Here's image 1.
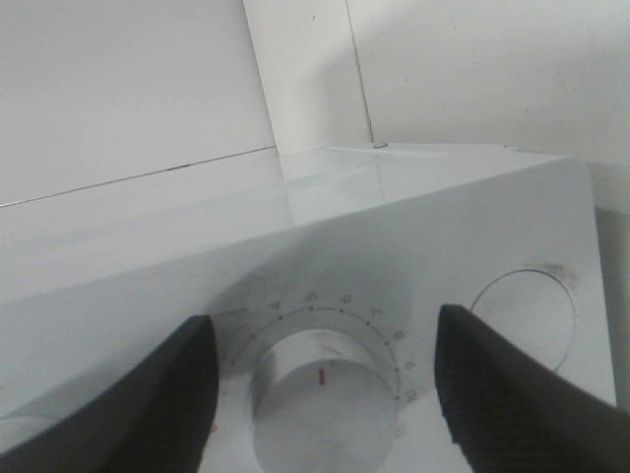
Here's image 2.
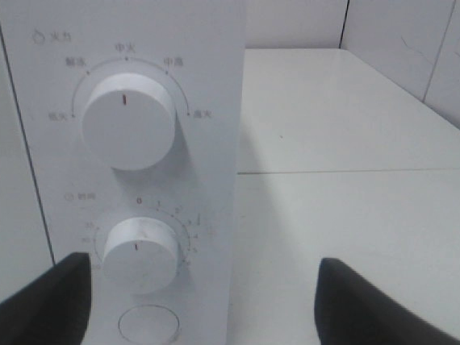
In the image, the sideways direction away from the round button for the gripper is right.
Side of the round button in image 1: right.
